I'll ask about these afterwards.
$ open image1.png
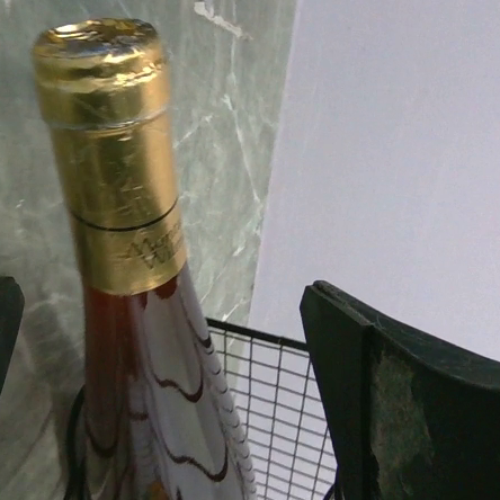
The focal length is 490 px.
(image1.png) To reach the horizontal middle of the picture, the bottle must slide right.
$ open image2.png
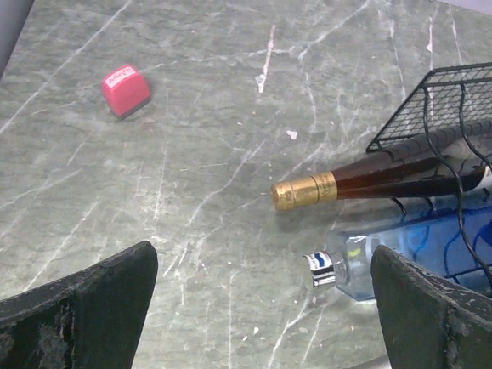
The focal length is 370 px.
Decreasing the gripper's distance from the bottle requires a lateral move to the right.
